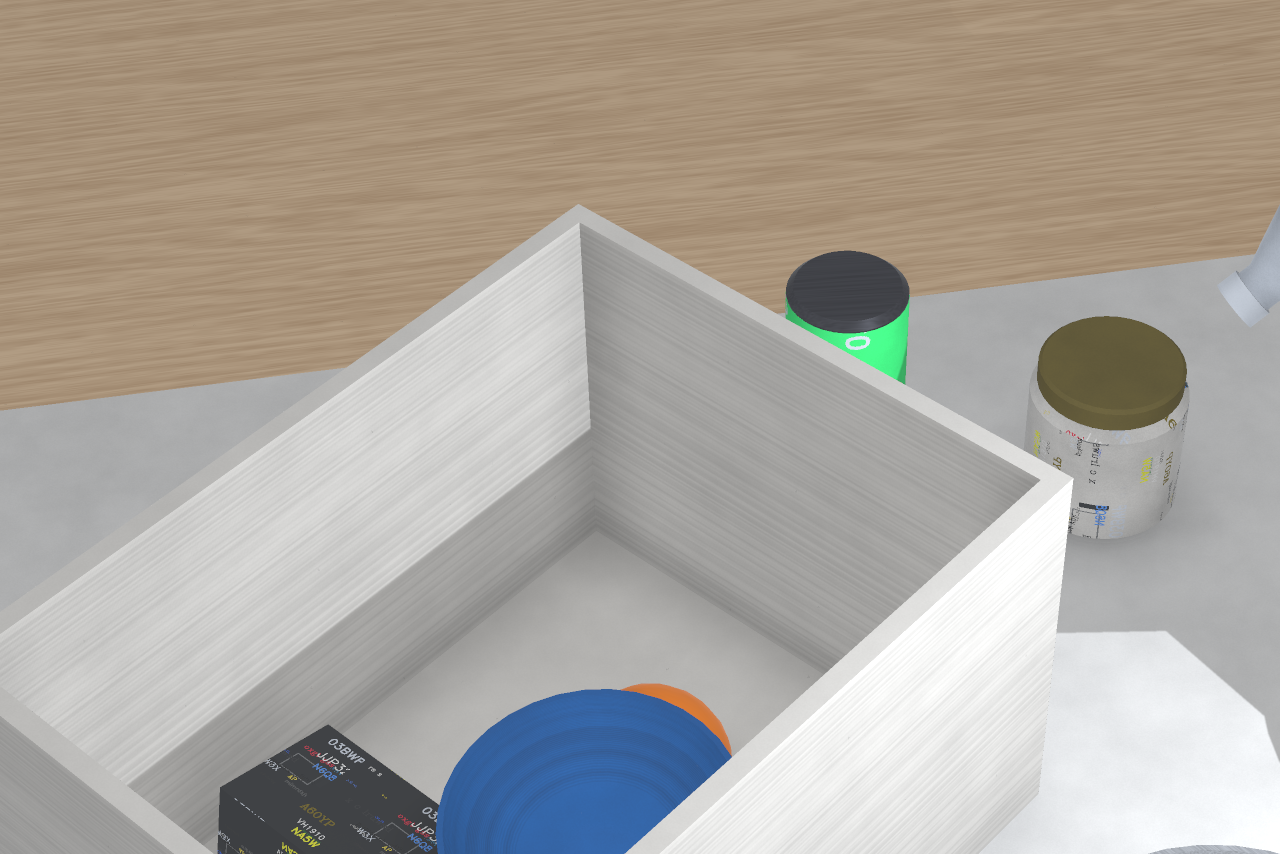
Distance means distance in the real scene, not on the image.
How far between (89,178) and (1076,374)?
6.310 ft

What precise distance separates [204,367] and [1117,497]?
1615 millimetres

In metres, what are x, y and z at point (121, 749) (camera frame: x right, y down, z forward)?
(-0.239, 0.149, 1.280)

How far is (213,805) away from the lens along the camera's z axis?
1.36 meters

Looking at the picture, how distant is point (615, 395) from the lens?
1.43 metres

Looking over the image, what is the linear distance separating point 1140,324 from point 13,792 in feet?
2.13

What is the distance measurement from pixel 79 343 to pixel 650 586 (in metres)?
1.60

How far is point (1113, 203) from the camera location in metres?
3.08

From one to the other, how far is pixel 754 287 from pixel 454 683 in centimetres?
159.3

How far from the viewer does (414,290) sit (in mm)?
3004

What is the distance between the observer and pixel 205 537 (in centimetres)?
125.6

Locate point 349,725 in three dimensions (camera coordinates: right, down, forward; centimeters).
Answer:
(-14.8, 15.3, 141.8)

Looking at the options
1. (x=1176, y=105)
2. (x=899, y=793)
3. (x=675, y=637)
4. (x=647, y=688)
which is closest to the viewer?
(x=899, y=793)

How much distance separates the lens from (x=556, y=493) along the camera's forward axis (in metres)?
1.47

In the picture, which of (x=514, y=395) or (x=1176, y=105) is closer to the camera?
(x=514, y=395)

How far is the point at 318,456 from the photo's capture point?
4.241 feet

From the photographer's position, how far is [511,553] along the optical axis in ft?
4.79

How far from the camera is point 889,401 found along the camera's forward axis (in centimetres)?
127.3

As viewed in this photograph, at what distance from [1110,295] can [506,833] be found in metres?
0.58

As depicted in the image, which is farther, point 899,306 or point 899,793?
point 899,306

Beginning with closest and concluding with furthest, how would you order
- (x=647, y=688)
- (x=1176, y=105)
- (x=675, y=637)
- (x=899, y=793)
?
(x=899, y=793) < (x=647, y=688) < (x=675, y=637) < (x=1176, y=105)

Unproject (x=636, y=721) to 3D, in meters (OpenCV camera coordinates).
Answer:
(-0.002, 0.137, 1.286)

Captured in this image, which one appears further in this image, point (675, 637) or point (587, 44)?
point (587, 44)
